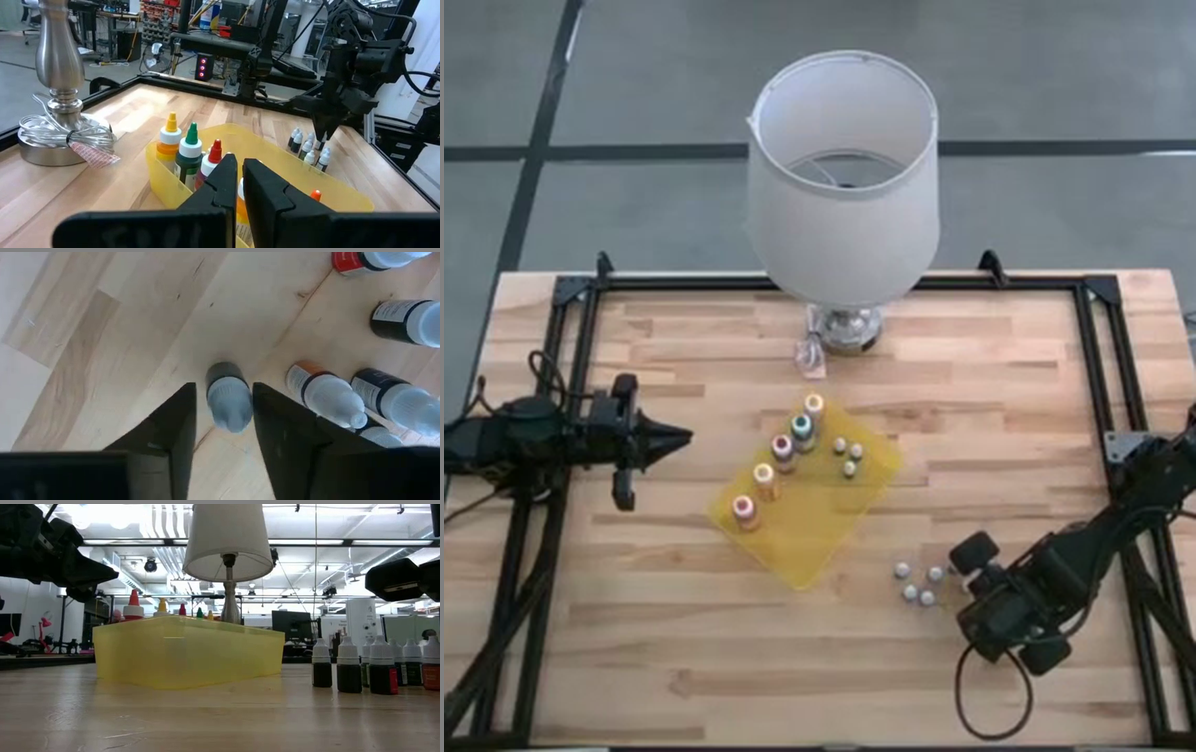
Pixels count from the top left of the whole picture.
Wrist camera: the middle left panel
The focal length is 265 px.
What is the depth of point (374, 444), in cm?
6.2
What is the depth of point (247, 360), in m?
0.13
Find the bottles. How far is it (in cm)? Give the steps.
Position in the image: (410, 321)
Opposite edges: (417, 300), (417, 344)
Apparent span = 344 - 300 = 44 px
Real span ≈ 1.8 cm
Depth = focal length · real span / apparent span = 265 · 1.8 / 44 = 10.8 cm
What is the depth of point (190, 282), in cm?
12.4
